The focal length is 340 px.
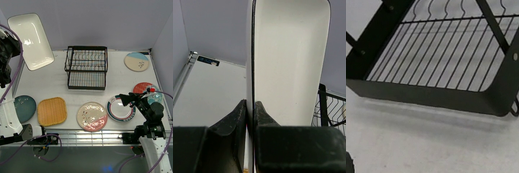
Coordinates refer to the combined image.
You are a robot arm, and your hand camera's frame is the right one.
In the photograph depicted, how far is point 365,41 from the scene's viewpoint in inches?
22.28

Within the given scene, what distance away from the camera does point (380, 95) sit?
498mm

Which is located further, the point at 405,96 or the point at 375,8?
the point at 375,8

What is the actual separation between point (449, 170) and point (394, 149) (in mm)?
102

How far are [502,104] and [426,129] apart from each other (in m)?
0.131

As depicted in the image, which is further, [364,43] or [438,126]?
[364,43]

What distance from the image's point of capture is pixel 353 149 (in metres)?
0.509

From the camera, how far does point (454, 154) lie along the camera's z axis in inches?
15.81

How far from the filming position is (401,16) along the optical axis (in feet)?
2.001

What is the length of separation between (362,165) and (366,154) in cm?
1.7

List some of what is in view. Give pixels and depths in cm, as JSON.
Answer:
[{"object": "rack", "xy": [441, 40], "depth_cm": 54.4}]

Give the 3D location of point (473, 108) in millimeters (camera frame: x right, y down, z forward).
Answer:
(47, 25, 381)

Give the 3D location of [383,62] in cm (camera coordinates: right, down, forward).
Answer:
(-8.1, -3.8, 58.3)

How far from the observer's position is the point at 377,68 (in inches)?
22.78

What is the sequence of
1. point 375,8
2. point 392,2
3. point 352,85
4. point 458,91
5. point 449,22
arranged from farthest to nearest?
point 375,8, point 392,2, point 449,22, point 352,85, point 458,91

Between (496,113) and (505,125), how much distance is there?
0.031 meters

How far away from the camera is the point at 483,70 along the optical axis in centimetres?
45.5

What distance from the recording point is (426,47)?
1.814 feet
